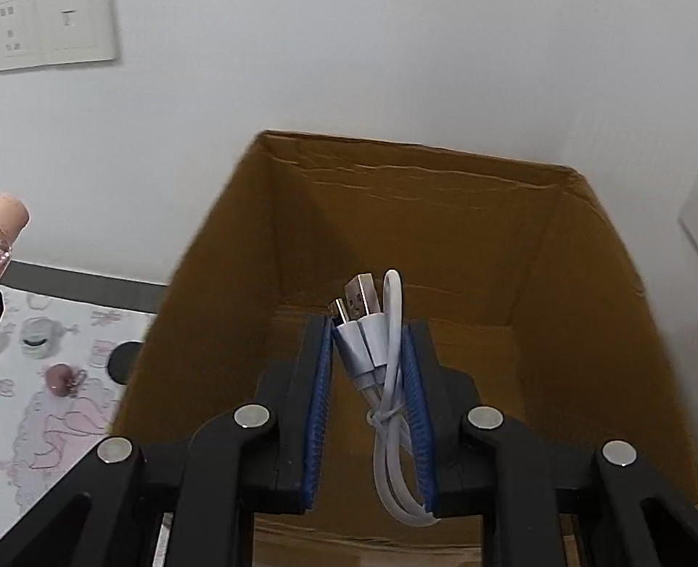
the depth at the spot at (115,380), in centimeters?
41.8
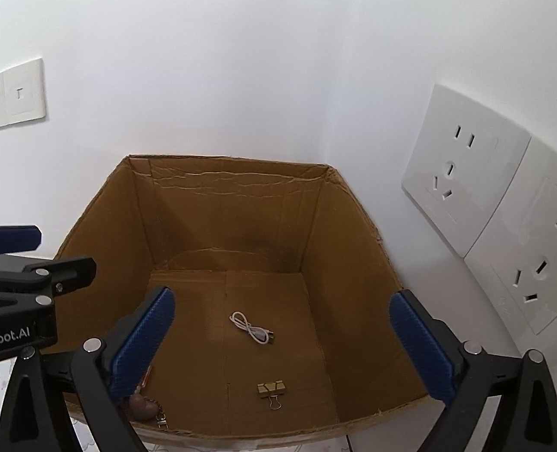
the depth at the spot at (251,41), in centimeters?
24.2
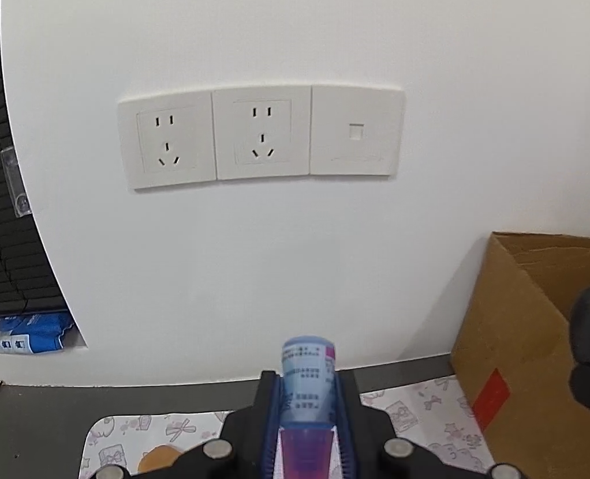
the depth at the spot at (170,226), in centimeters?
33.7
